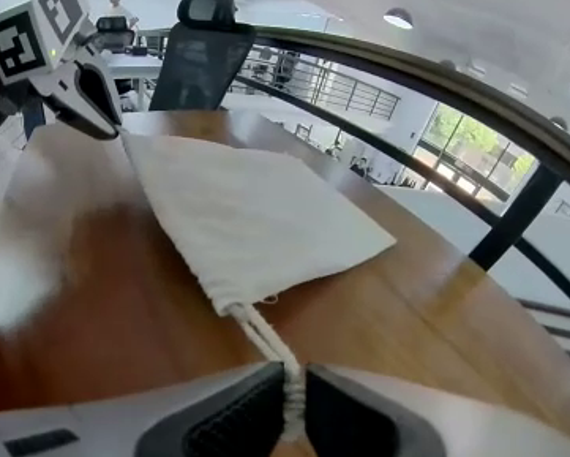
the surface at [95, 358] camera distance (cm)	12.5
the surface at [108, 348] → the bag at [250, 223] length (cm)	16.0
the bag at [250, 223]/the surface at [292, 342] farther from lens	bag at [250, 223]
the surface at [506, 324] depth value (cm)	23.9
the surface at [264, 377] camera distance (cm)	8.7
